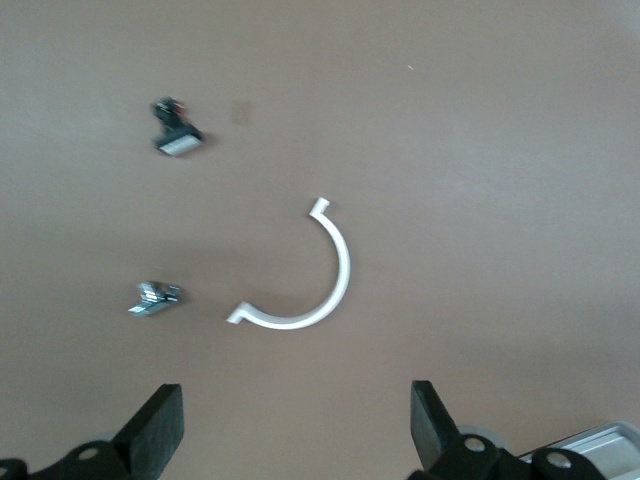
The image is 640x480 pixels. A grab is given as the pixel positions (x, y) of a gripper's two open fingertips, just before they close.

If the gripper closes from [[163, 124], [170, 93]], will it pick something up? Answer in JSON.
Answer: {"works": false, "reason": "finger_hits_object"}

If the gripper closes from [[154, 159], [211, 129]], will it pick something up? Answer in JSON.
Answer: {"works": true}

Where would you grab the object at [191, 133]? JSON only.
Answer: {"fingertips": [[151, 139], [204, 123]]}

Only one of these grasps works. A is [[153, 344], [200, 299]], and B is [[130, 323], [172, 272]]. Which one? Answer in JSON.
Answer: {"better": "B", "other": "misses"}

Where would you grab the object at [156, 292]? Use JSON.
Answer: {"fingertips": [[144, 274], [163, 314]]}

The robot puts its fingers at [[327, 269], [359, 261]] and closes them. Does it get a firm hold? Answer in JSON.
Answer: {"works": true}

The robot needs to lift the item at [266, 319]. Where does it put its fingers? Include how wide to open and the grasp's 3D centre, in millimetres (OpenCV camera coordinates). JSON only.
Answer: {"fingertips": [[320, 292], [342, 308]], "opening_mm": 35, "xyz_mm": [11, 72, 498]}

